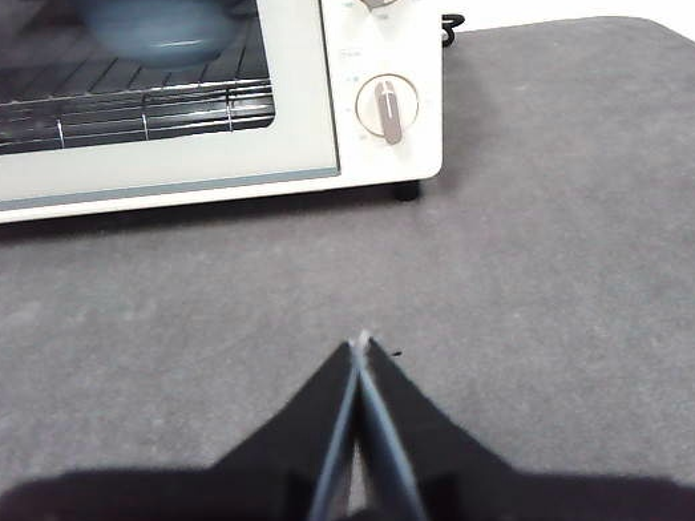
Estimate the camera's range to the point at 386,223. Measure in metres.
0.384 m
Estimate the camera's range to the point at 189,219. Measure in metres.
0.406 m
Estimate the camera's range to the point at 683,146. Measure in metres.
0.436 m
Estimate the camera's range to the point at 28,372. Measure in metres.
0.302 m
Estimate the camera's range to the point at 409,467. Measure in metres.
0.081 m
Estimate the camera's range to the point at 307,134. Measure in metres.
0.355 m
